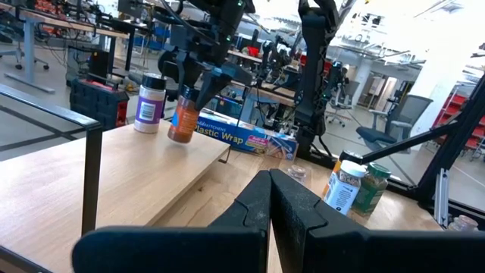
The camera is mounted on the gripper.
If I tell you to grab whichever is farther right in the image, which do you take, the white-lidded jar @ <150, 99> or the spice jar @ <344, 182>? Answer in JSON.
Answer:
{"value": "the spice jar"}
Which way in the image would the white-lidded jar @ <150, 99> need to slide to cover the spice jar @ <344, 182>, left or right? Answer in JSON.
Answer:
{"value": "right"}
